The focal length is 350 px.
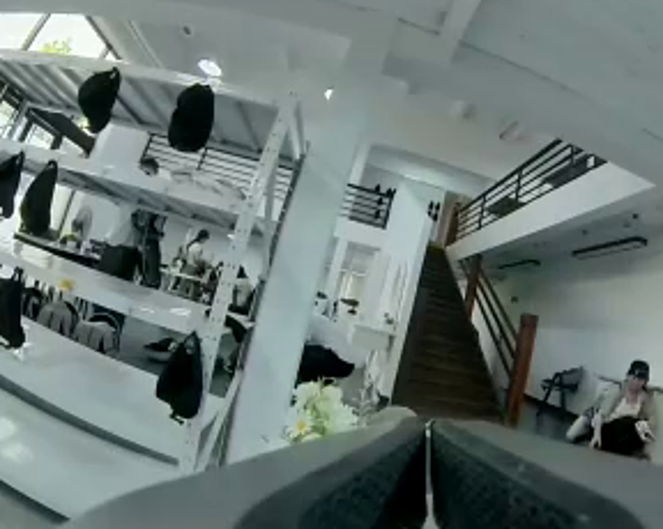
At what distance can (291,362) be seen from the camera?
5.289 feet

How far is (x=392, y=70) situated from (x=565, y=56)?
3.570ft

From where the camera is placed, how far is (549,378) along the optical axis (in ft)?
13.431

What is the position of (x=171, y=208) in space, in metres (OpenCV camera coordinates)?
(-0.836, -0.282, 1.798)

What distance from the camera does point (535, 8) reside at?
1354mm

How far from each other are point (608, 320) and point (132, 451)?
4.762 m

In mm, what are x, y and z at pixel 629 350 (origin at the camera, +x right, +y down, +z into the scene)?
(3302, 1057, 2952)

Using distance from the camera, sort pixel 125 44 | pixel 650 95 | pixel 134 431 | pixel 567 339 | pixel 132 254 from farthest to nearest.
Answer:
pixel 125 44 > pixel 567 339 > pixel 132 254 > pixel 650 95 > pixel 134 431

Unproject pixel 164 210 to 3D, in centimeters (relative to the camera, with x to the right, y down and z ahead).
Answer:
(-89.8, -27.8, 184.7)

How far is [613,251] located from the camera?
336.8 cm

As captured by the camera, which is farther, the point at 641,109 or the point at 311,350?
the point at 311,350

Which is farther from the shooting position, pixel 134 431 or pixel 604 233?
pixel 604 233

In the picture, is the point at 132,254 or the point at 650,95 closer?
the point at 650,95

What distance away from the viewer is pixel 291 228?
168.2 cm

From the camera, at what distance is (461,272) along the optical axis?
203.01 inches

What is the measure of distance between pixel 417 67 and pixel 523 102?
0.710m

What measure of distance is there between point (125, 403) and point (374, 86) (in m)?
1.918

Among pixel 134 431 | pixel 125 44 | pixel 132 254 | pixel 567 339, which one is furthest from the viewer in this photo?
pixel 125 44

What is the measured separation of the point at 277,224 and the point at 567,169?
3.454m

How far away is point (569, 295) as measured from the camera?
4083mm

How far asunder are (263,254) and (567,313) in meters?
4.318

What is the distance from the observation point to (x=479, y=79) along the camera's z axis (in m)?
1.829

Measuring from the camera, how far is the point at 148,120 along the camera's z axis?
1.835 meters
